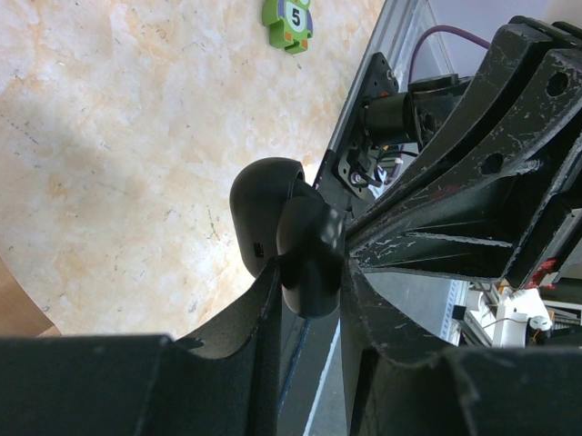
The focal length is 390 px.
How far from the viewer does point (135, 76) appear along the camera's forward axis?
277 mm

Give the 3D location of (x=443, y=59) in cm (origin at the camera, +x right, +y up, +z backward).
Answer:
(28.6, 29.7, -71.7)

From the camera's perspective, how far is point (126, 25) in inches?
10.70

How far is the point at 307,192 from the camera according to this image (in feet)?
0.451

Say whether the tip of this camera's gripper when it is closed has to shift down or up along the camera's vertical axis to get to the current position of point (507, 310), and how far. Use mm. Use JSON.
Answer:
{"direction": "down", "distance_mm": 221}

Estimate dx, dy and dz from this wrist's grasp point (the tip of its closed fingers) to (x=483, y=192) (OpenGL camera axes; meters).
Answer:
(0.071, 0.030, -0.009)

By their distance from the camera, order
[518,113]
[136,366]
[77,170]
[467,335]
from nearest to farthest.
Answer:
[136,366], [518,113], [77,170], [467,335]

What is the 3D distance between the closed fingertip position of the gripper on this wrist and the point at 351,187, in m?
0.337

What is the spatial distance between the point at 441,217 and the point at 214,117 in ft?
0.738

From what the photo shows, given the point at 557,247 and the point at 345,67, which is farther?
the point at 345,67

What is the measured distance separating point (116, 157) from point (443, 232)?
214mm

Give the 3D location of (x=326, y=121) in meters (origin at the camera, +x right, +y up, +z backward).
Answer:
(0.041, 0.111, -0.449)

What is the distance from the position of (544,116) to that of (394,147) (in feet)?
1.257

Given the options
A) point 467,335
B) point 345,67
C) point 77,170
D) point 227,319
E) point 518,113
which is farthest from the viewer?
point 467,335

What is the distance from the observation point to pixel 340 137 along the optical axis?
47.0cm

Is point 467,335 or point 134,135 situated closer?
point 134,135

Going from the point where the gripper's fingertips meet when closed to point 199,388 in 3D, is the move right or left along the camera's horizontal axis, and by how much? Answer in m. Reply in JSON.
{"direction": "left", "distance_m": 0.019}

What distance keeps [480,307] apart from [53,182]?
2.969 feet

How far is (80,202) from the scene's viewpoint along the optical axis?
0.253m

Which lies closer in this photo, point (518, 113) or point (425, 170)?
point (518, 113)

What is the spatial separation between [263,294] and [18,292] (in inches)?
7.22

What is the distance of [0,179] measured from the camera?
0.221m

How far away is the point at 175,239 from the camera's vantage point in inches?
12.03

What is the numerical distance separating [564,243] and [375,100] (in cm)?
35.8

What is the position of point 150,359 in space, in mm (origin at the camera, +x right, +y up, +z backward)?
(-12, -12, -33)

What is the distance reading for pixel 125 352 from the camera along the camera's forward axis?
33 millimetres

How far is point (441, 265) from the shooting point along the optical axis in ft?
0.588
